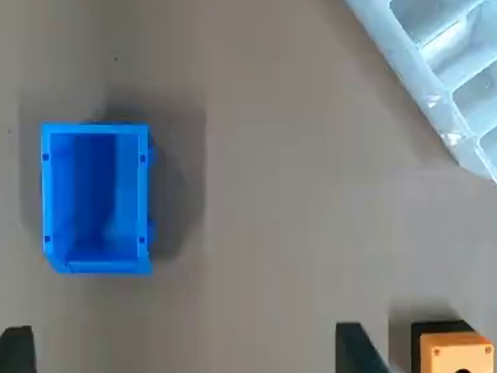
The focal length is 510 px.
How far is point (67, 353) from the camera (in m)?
0.640
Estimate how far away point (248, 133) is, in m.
0.608
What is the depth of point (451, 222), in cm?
61.6
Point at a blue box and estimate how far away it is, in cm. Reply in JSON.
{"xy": [94, 165], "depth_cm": 60.8}
